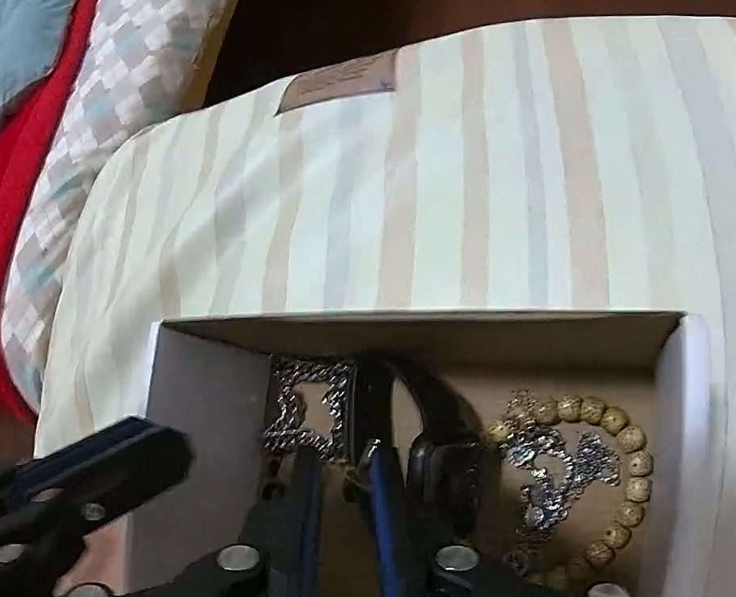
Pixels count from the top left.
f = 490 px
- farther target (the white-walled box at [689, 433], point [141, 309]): Point [141, 309]
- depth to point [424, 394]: 17 centimeters
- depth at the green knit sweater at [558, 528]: Not in the image
